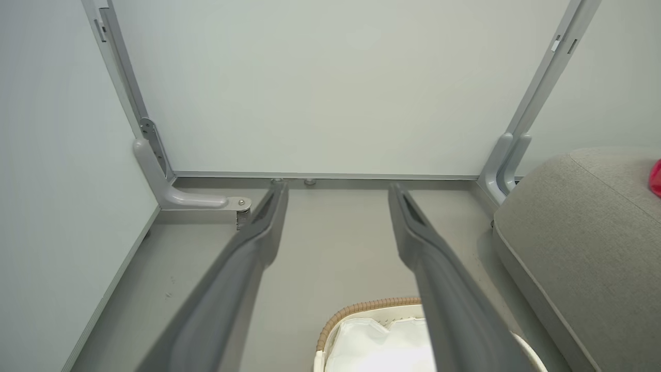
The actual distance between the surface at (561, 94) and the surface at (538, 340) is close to 616 mm.
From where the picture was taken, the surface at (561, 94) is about 659 mm away.
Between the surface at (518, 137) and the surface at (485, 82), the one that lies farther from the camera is the surface at (518, 137).
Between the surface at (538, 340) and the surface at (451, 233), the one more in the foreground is the surface at (538, 340).
